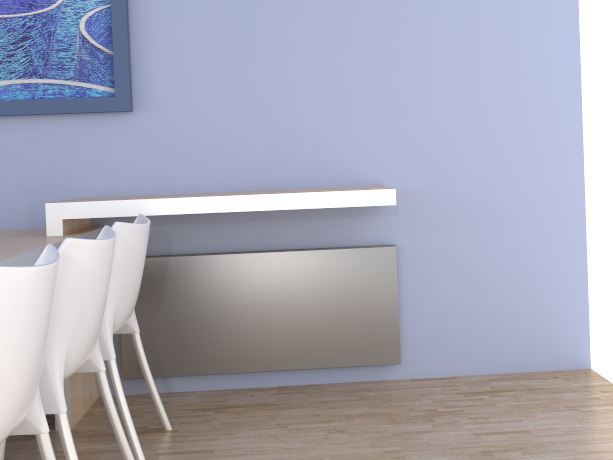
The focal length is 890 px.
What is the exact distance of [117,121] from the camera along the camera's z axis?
376 centimetres

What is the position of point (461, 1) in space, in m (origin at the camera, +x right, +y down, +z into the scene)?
(0.67, -0.98, 3.74)

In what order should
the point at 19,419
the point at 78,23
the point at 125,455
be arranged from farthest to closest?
the point at 78,23 > the point at 125,455 > the point at 19,419

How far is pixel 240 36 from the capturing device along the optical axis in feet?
12.3

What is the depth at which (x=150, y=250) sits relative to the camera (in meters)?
3.80

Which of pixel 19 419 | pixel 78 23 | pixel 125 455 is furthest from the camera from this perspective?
pixel 78 23

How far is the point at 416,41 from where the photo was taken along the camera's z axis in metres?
3.75

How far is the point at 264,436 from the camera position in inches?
125

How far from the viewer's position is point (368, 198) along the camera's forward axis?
11.0 feet

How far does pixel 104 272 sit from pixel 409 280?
5.70ft

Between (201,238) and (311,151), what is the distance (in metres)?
0.59

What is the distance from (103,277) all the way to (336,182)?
1.58 m

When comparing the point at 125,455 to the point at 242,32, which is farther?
the point at 242,32

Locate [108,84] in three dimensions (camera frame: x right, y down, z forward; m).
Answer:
(-0.81, -0.60, 3.68)

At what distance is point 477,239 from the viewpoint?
3817 mm

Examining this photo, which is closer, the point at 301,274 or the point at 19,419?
the point at 19,419

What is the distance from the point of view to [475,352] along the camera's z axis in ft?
12.6

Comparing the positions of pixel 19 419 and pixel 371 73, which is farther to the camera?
pixel 371 73

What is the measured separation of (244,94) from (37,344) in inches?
83.2

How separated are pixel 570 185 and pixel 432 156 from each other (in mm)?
621

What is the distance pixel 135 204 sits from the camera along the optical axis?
333 cm

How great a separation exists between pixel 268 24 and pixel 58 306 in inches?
74.4

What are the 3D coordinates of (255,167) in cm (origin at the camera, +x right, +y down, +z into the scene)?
(-22, -27, 378)
